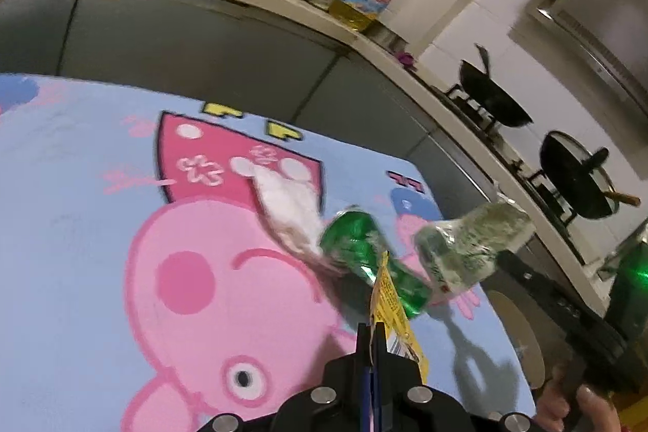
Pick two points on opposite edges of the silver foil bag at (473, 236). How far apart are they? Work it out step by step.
Physical size ≈ 6.4 cm
Endpoints: (465, 214), (488, 276)
Apparent size = √((488 - 465)² + (276 - 214)²) = 66 px
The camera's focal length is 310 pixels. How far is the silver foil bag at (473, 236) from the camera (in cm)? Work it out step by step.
Distance = focal length × physical size / apparent size = 310 × 6.4 / 66 = 30.1 cm
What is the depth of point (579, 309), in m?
0.189
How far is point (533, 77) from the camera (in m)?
0.978
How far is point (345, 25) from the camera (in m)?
0.841
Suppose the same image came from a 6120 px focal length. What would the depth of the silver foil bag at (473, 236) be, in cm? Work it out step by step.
Distance = focal length × physical size / apparent size = 6120 × 6.4 / 66 = 593.5 cm
